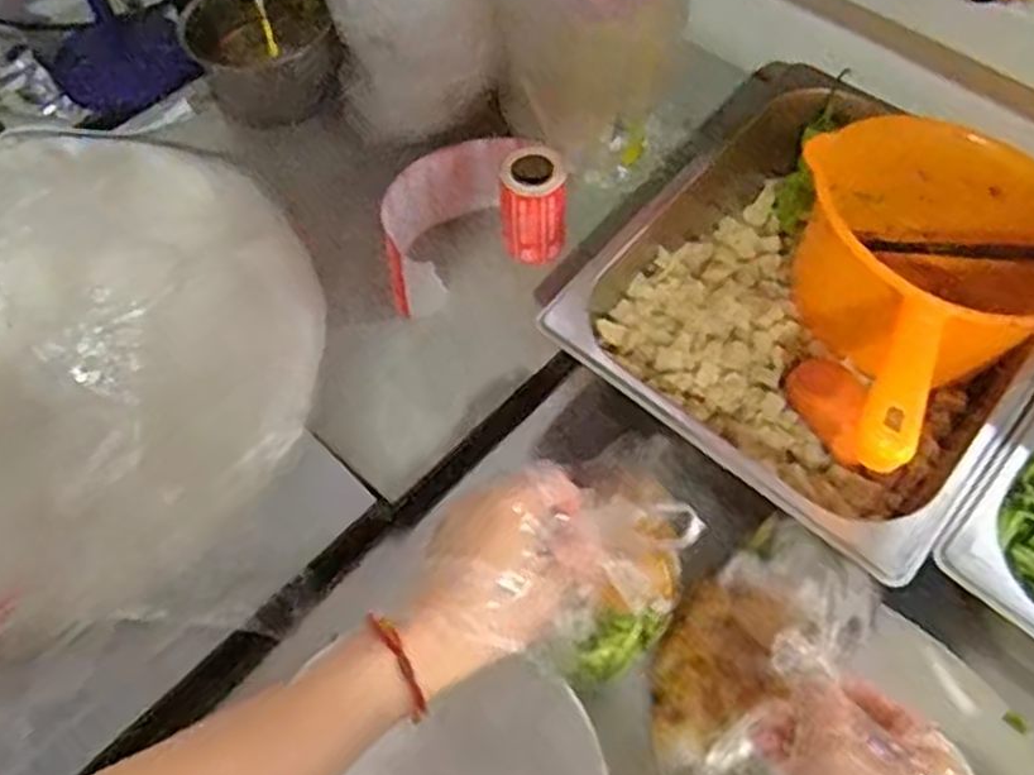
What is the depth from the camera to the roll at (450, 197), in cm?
68.6
